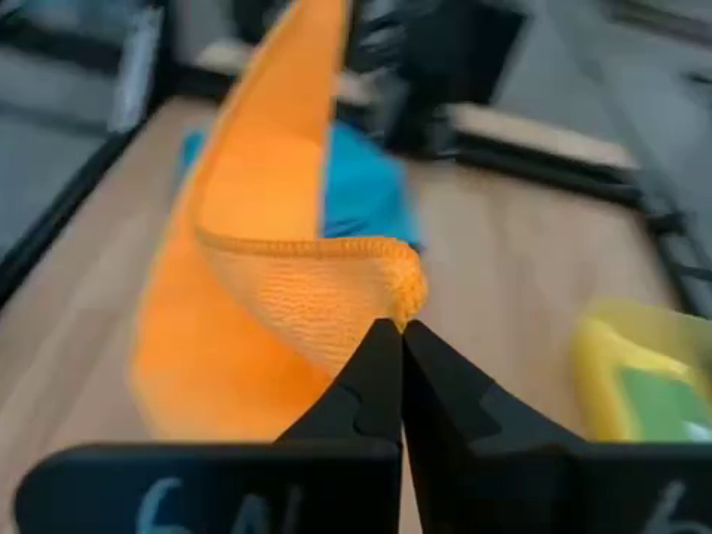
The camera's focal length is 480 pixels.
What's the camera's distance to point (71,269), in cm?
About 46.7 centimeters from the camera.
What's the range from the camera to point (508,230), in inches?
Close to 24.9 inches.
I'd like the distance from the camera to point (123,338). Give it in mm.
Its depth is about 427 millimeters.
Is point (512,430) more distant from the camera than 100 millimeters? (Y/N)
N.
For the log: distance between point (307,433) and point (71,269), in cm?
48.8 centimeters or so.
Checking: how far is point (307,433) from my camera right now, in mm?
Roughly 60 millimeters from the viewpoint.
